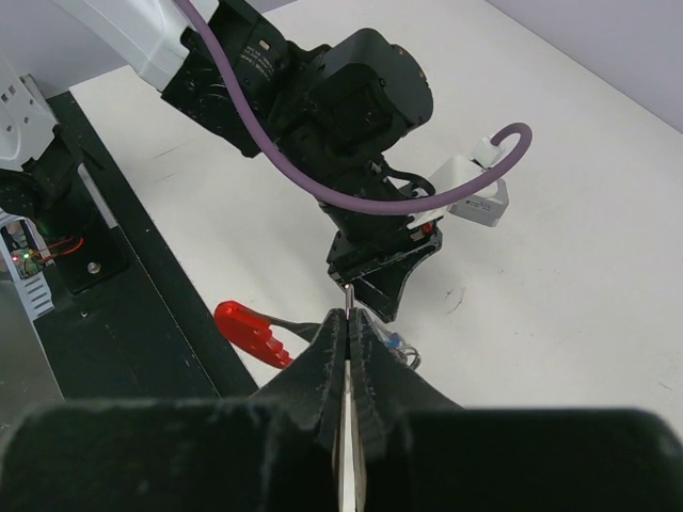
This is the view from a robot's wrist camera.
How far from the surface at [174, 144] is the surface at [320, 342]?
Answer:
about 60.5cm
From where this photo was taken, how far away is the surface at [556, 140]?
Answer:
about 65.7cm
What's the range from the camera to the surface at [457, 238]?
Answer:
about 56.8cm
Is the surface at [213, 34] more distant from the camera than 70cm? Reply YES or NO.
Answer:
NO
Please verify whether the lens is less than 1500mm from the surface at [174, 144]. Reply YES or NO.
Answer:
YES
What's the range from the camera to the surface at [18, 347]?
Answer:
about 49.0cm
